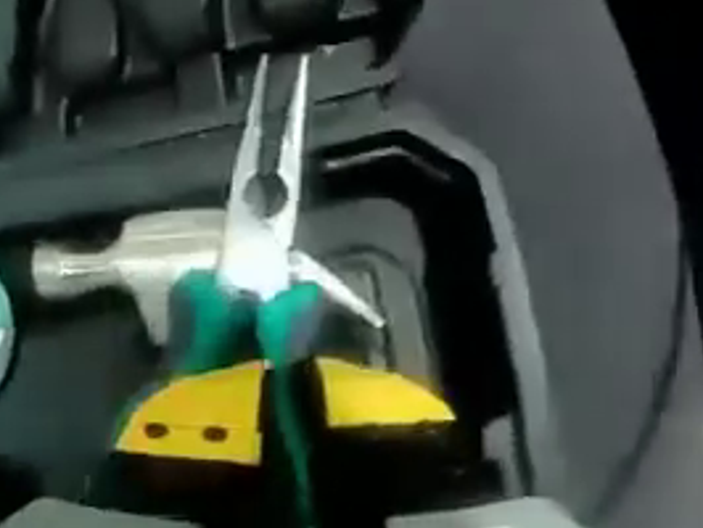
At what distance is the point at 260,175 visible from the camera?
0.143 metres

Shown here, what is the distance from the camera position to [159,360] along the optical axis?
6.13 inches

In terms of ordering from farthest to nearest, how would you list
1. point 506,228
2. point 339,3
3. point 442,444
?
1. point 339,3
2. point 506,228
3. point 442,444

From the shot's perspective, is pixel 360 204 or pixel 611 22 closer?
pixel 360 204

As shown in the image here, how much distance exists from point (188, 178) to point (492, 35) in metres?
0.122

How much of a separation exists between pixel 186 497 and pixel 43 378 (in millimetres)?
113

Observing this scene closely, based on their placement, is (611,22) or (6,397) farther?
(611,22)

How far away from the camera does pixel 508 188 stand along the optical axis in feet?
0.611

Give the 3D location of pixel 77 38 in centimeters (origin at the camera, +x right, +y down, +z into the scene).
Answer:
(-10.3, -8.1, 17.9)

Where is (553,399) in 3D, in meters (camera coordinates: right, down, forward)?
(0.068, 0.049, 0.180)

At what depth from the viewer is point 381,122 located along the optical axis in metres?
0.152

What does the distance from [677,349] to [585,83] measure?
0.343 ft

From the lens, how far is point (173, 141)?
0.516ft

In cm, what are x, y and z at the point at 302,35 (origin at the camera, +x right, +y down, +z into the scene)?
(-1.6, -7.5, 17.4)

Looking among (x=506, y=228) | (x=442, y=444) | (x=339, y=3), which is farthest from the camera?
(x=339, y=3)

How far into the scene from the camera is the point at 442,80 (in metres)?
0.191

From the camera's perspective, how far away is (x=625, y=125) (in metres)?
0.185

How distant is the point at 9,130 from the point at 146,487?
0.549 ft

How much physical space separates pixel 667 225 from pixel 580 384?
0.064 m

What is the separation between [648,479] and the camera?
175 mm

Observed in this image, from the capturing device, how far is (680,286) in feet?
0.591

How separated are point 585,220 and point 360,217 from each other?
8.2 cm

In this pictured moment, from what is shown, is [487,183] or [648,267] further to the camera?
[648,267]
